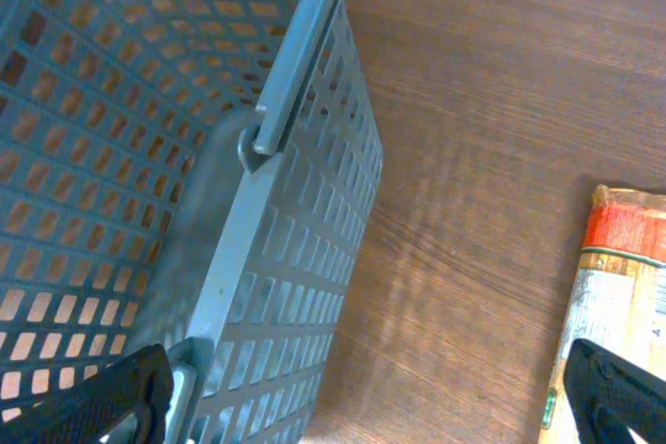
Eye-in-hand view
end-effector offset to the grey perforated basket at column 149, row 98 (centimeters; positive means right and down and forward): [-22, -1, 34]
